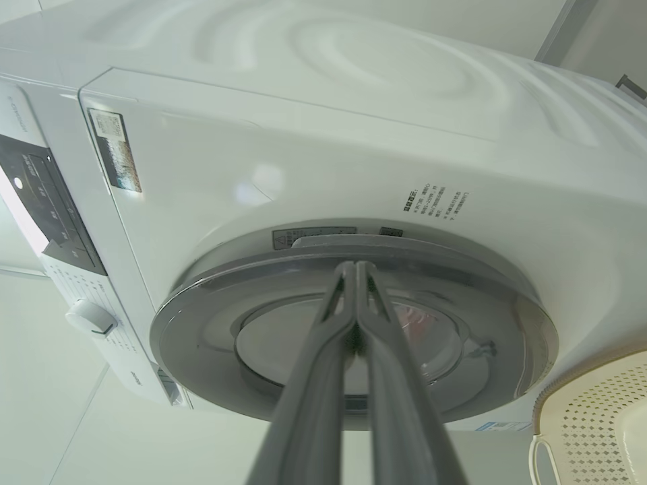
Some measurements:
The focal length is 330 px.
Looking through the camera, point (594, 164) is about 0.227 metres away.
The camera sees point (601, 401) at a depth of 0.383 metres.
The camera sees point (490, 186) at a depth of 0.204 metres.
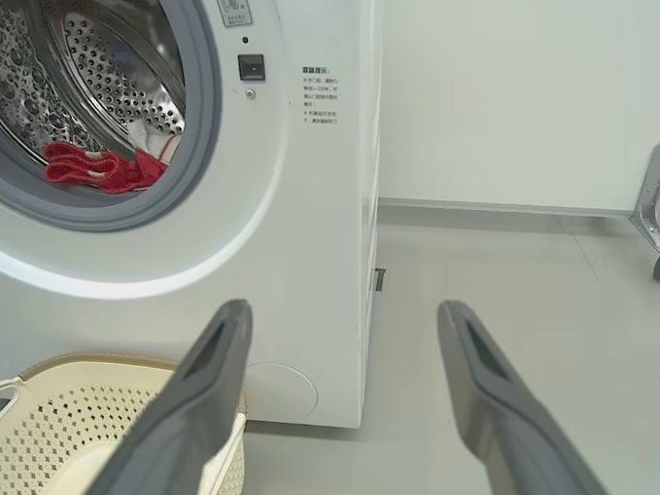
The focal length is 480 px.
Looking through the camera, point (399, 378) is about 0.675 metres away.
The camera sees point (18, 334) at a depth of 0.537 metres.
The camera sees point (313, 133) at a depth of 0.382 metres.
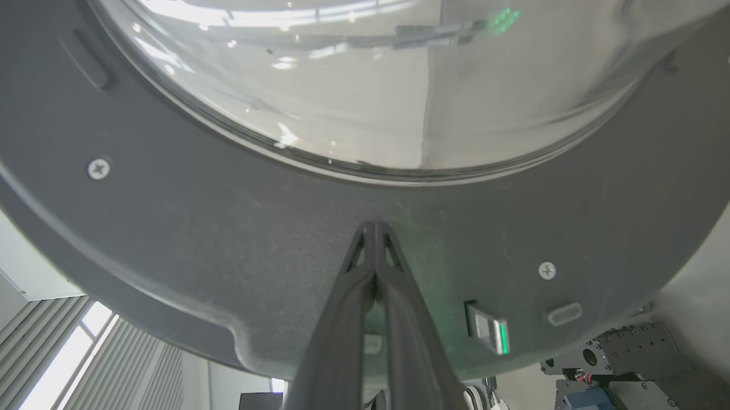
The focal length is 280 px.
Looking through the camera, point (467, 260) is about 0.125 metres away.
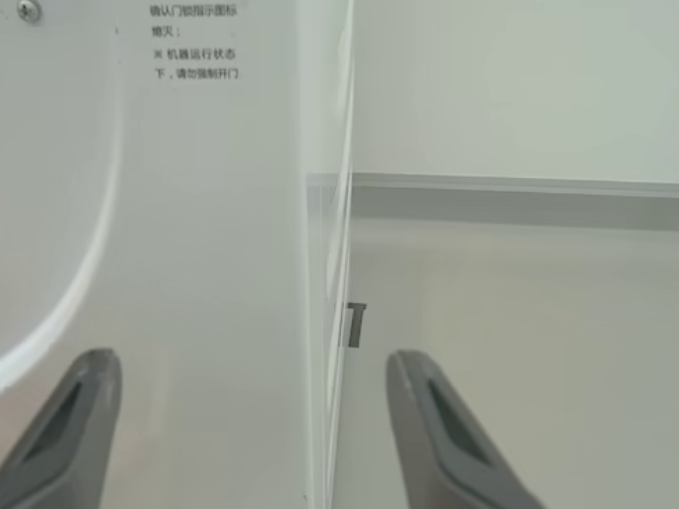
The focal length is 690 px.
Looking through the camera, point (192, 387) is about 0.288 metres away.
